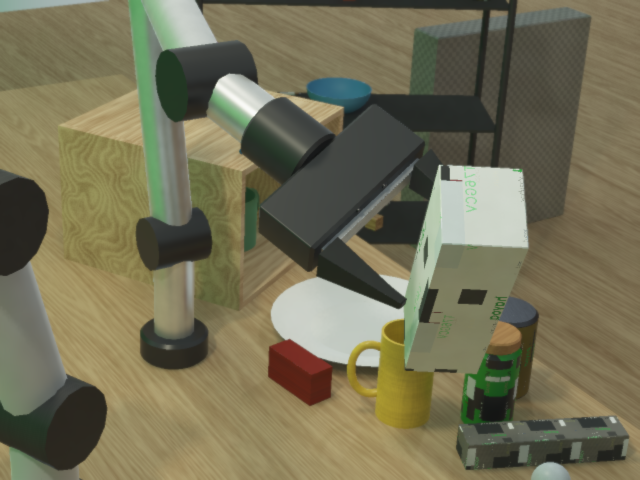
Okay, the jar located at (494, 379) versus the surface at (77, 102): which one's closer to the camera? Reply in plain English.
Comparing the jar located at (494, 379) with the surface at (77, 102), the nearer to the camera is the jar located at (494, 379).
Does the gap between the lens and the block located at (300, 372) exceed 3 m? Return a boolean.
false
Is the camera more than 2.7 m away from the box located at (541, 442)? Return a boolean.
false
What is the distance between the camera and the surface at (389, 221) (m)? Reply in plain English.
The distance between the camera and the surface at (389, 221) comes out to 3.09 m.
